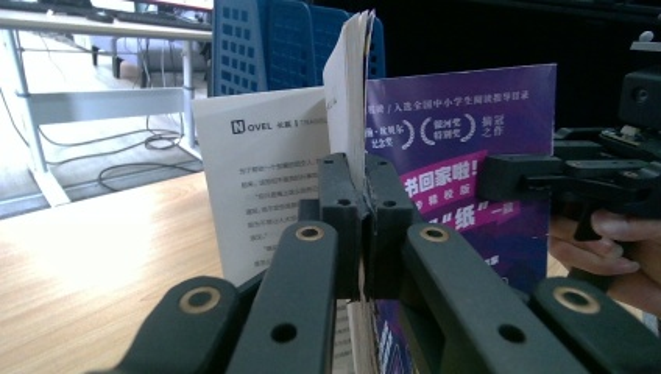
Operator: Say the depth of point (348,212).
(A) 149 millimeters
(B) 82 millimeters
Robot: (B) 82 millimeters
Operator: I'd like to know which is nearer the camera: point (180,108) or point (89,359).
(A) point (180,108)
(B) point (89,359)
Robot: (B) point (89,359)
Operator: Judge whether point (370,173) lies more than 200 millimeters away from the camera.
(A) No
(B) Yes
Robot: (A) No
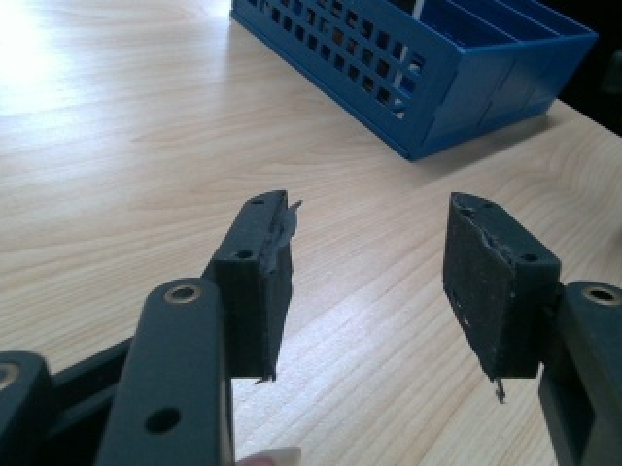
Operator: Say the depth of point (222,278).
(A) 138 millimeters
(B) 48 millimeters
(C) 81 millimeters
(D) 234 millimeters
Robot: (C) 81 millimeters
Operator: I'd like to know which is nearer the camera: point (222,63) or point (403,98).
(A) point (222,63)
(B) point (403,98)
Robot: (B) point (403,98)
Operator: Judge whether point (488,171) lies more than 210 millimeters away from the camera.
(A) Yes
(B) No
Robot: (A) Yes
